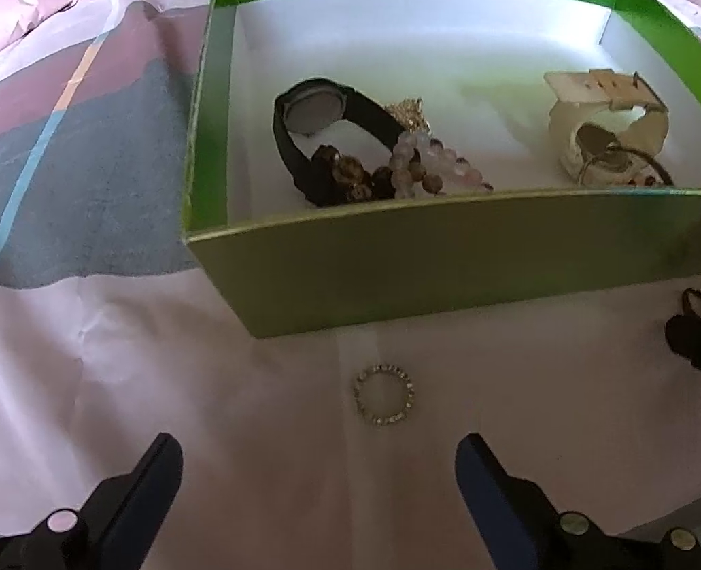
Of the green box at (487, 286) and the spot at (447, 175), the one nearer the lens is the green box at (487, 286).
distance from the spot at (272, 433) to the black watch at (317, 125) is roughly 142 mm
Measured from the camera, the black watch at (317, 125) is 194 mm away.
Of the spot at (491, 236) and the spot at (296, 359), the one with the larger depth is the spot at (296, 359).
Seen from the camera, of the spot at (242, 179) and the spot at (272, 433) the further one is the spot at (242, 179).
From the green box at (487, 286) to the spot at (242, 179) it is 113 mm.
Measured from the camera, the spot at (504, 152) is 195 mm away.
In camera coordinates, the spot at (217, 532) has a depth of 123 mm.
